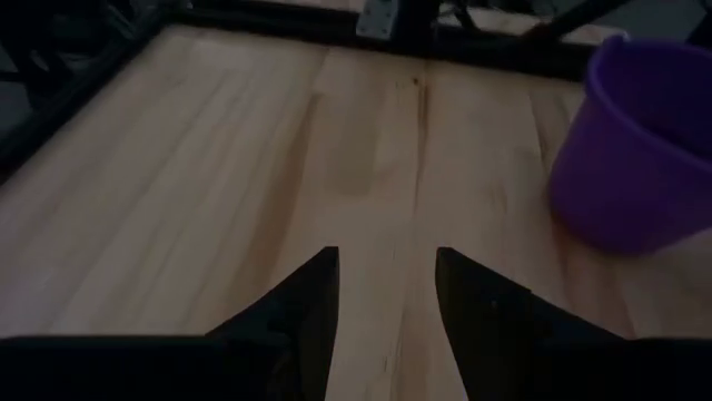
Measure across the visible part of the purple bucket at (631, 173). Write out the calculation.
Actual size ≈ 17.7 cm
Edge pixels: (630, 41), (630, 253)
Size in pixels = 253 - 41 = 212 px
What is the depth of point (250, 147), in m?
0.384
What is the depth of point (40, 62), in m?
1.671
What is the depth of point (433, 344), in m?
0.269
